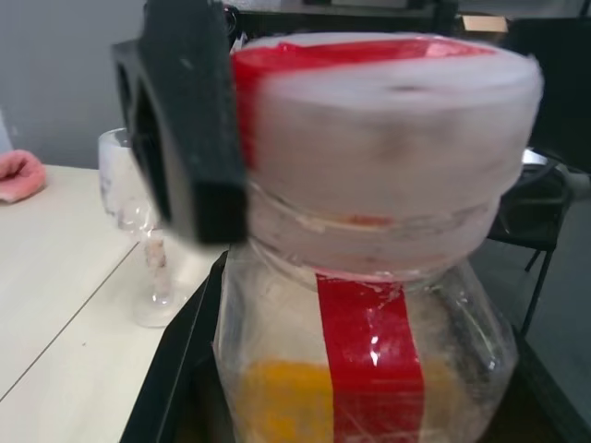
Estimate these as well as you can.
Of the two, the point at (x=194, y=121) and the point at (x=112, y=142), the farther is the point at (x=112, y=142).
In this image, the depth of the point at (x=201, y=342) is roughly 0.062m.
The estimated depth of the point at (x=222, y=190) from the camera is 0.048m.
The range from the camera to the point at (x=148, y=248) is 0.313m.
